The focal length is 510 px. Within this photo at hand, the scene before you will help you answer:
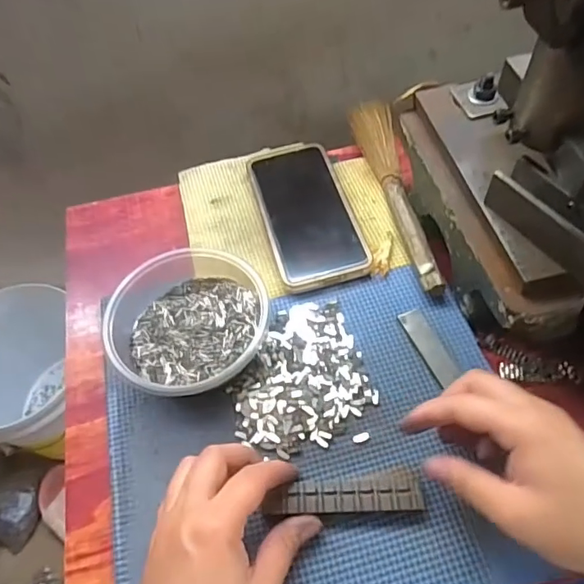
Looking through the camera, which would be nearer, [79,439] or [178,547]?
[178,547]

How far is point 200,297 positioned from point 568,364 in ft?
0.889

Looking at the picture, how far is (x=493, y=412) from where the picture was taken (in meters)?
0.272

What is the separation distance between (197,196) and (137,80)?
22.1 centimetres

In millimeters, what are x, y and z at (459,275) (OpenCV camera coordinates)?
(125, -13, 378)

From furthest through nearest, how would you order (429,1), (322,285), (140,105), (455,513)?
(140,105)
(429,1)
(322,285)
(455,513)

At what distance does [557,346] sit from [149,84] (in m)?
0.519

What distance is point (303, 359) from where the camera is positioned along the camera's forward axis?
0.365 meters

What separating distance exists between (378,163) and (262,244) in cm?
13.6

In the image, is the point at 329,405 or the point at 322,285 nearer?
the point at 329,405

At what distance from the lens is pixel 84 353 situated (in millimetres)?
406

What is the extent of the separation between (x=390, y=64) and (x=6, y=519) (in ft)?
3.256

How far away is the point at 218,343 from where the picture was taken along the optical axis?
0.357m

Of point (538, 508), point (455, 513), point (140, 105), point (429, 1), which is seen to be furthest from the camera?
point (140, 105)

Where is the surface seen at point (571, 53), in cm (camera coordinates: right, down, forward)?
(14.2, -12.1, 25.7)

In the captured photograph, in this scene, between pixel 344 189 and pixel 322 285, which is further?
pixel 344 189

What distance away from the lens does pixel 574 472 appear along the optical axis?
0.804 ft

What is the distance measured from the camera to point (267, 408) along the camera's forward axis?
0.351 metres

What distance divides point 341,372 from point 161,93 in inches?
17.15

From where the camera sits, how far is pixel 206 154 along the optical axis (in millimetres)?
680

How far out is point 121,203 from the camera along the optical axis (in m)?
0.498

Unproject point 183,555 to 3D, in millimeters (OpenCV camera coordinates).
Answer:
(-54, 132, 253)

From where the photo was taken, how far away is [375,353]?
375mm
